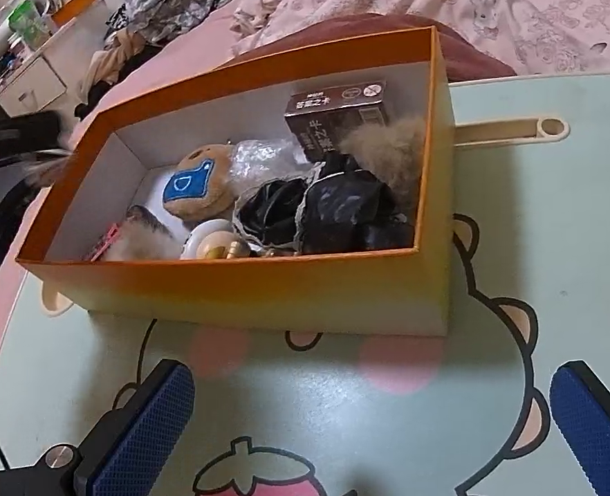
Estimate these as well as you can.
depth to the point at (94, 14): 117.4 cm
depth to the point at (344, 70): 20.0 cm
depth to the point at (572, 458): 11.2 cm
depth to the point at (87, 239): 25.0 cm
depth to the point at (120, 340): 23.7 cm
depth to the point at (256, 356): 19.2 cm
